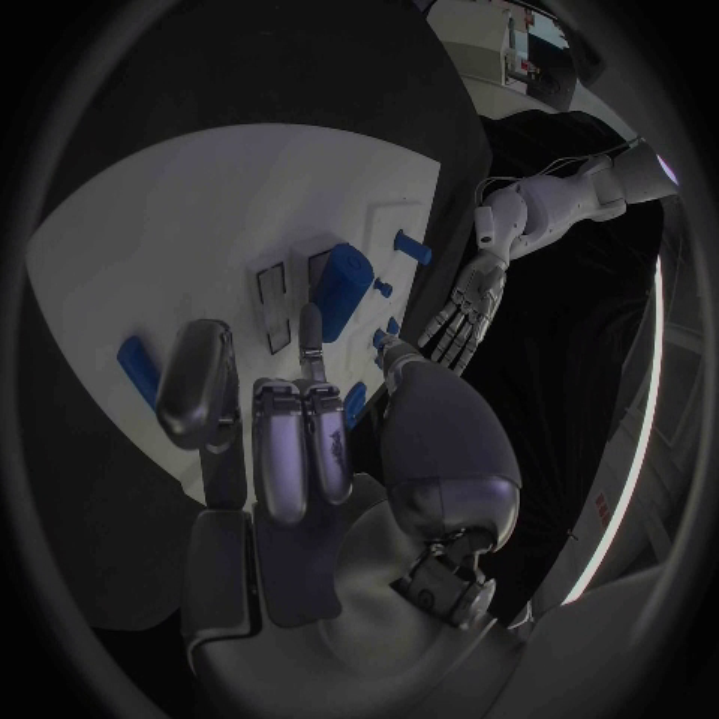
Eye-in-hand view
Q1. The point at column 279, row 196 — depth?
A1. Looks like 9.9 centimeters.

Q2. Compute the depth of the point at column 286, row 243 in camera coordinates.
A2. It's 11.9 centimeters away.

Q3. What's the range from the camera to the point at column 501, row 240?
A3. About 29.0 centimeters.

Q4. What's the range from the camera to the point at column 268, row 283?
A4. 11.0 centimeters.

